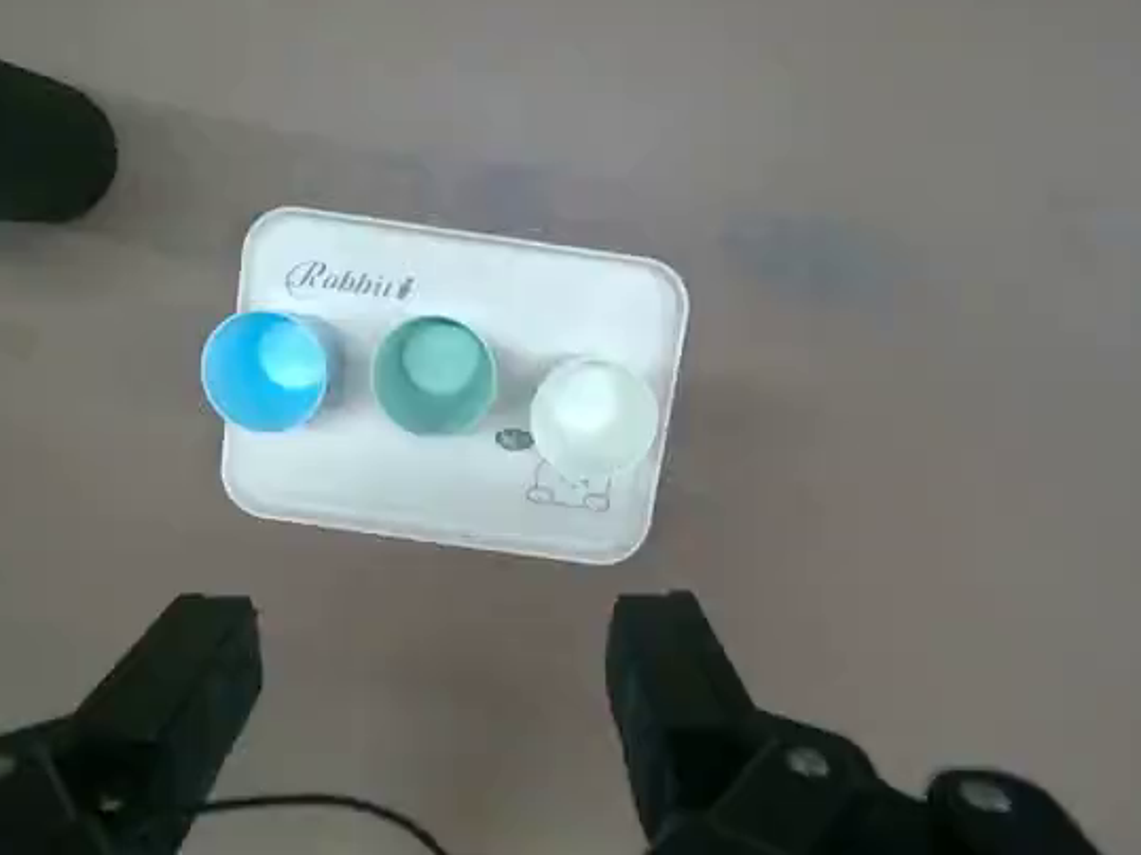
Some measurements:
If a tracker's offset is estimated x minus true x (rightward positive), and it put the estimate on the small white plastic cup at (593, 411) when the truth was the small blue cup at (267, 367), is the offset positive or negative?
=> positive
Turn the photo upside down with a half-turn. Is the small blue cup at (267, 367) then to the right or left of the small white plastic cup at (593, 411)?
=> right
